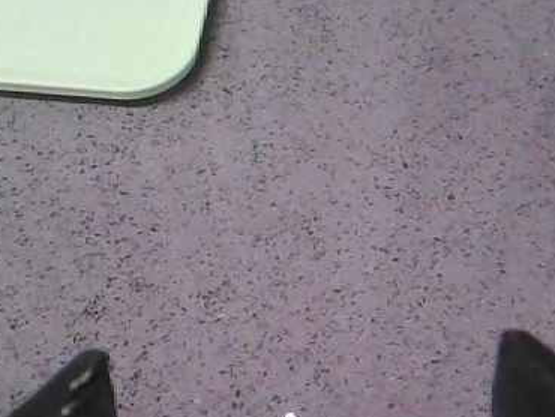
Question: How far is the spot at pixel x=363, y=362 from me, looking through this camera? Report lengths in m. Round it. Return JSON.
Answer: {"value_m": 0.30}

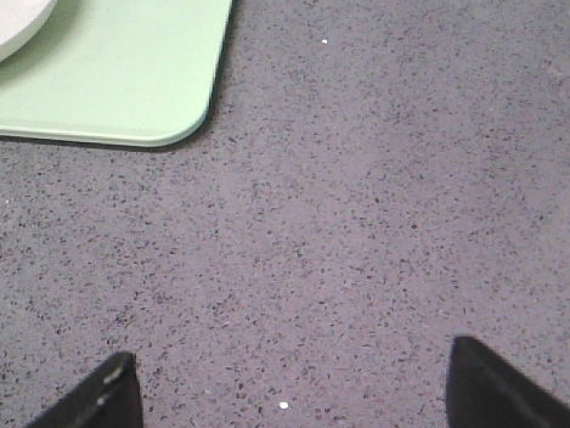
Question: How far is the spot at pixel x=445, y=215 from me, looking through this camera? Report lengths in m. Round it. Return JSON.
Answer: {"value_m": 0.35}

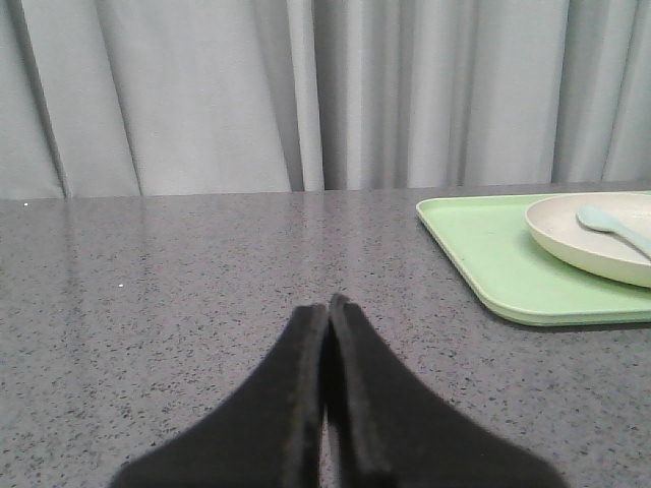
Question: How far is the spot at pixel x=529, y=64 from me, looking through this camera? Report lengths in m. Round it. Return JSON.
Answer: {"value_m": 0.63}

